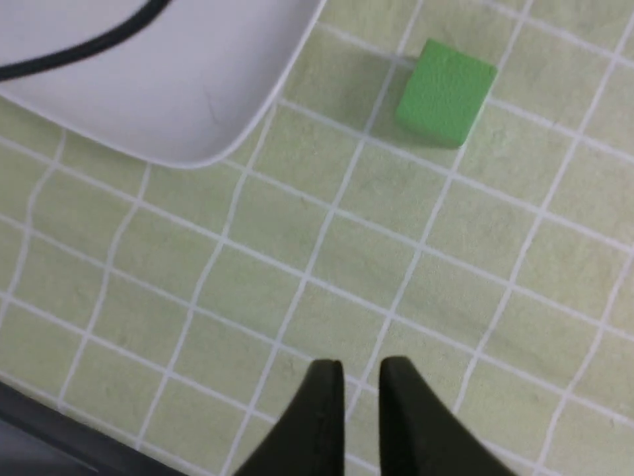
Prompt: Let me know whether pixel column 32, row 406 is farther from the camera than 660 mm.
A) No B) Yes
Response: A) No

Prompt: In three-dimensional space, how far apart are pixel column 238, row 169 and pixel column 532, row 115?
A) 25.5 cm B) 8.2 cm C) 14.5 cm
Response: C) 14.5 cm

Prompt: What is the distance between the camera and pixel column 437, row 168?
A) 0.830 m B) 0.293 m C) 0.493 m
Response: B) 0.293 m

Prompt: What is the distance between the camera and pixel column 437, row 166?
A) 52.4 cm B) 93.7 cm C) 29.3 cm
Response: C) 29.3 cm

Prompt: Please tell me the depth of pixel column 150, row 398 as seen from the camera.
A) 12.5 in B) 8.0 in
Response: A) 12.5 in

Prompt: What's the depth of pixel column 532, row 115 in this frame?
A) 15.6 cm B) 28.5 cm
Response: B) 28.5 cm

